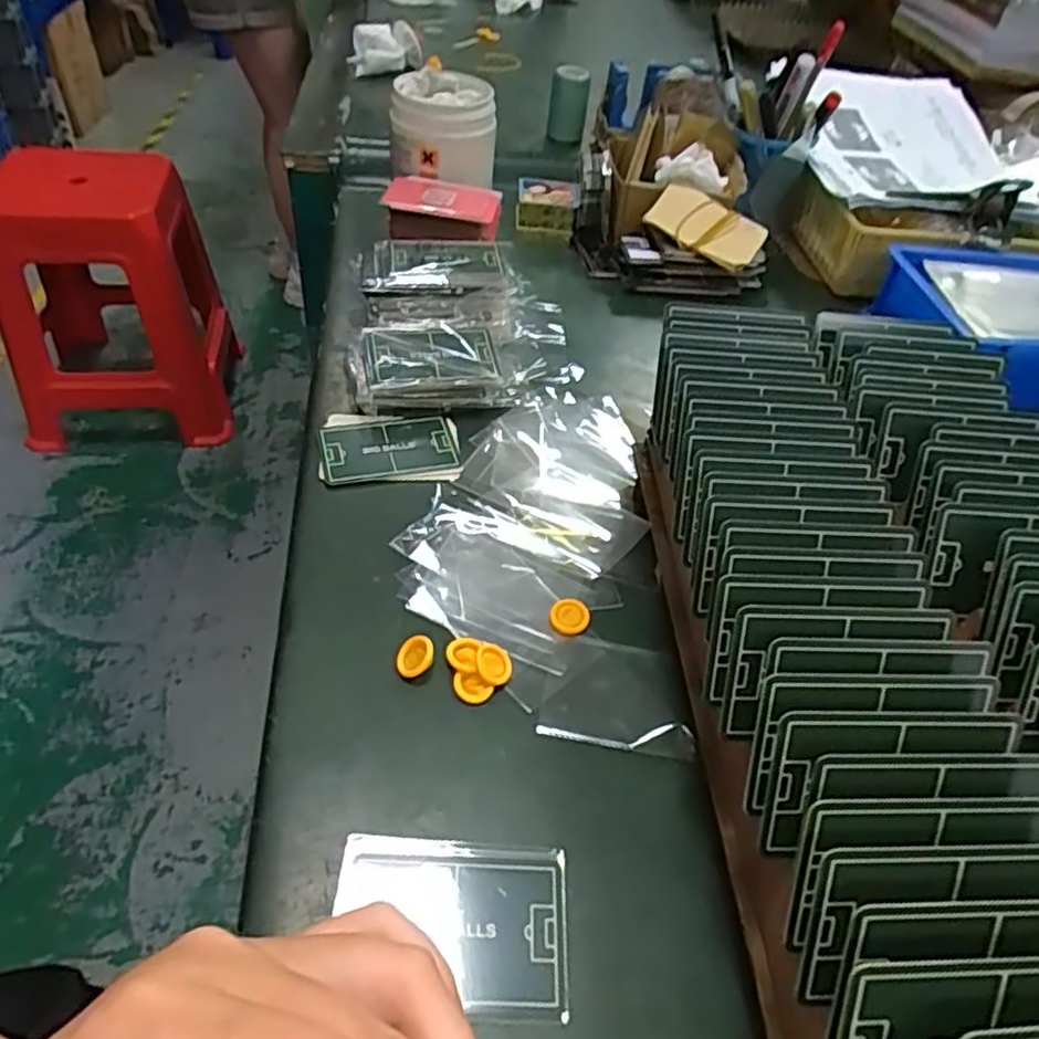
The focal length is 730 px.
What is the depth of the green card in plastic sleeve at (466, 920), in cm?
27.8
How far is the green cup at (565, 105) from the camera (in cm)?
78.9
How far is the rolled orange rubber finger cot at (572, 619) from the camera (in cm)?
38.0
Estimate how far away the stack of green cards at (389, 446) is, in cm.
46.5
